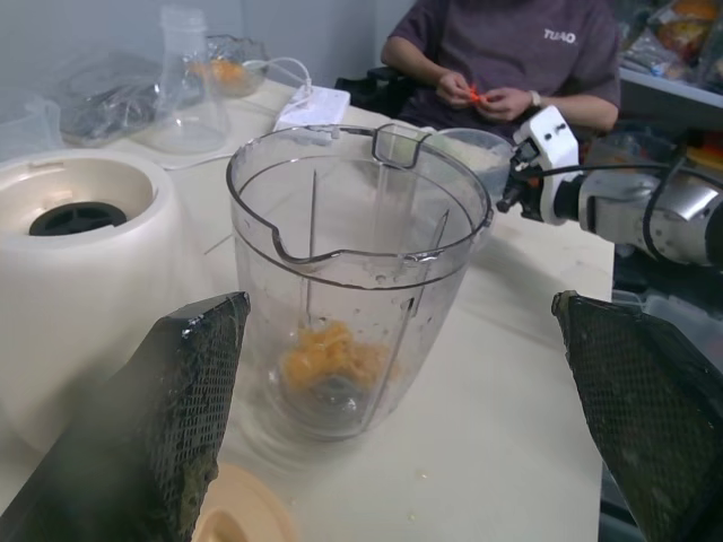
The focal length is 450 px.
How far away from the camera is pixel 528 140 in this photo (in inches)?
16.96

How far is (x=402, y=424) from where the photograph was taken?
0.32 m

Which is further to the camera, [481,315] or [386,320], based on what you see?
[481,315]

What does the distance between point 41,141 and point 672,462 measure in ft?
1.83

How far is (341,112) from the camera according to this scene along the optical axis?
72.9cm

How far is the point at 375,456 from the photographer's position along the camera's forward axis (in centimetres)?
29.5

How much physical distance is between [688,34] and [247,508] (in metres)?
1.75

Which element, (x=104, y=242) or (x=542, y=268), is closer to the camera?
(x=104, y=242)

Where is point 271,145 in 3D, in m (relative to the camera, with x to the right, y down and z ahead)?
(-0.048, -0.068, 0.241)

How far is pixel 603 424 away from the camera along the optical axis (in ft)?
0.26

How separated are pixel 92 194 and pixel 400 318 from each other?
0.639 ft

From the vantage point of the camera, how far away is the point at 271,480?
10.78 inches

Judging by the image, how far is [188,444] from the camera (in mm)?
66

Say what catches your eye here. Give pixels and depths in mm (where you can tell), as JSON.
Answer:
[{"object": "person", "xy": [508, 57]}, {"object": "orange segments", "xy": [328, 357], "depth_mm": 223}]

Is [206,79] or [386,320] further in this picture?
[206,79]

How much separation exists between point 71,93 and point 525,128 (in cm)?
56.5

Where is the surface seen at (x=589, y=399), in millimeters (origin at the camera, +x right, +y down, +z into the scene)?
(44, 25, 85)

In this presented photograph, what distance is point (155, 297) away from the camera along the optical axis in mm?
232
